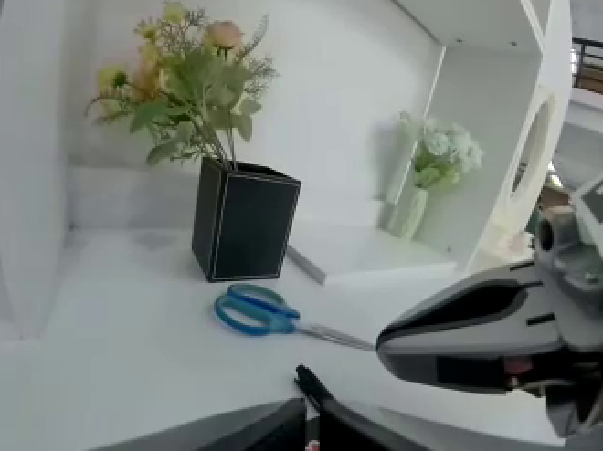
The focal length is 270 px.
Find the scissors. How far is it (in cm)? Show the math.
Pixel: (269, 314)
Endpoints: (216, 301), (347, 334)
Size in the image = sqrt((347 - 216)^2 + (334 - 301)^2) = 135 px
Physical size: about 12.7 cm
Depth = focal length * physical size / size in the image = 270 * 12.7 / 135 = 25.4 cm
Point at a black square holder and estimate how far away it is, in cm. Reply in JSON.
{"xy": [245, 205], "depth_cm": 26.1}
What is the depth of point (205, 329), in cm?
21.6
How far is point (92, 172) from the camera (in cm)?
29.1
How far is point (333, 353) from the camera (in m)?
0.23
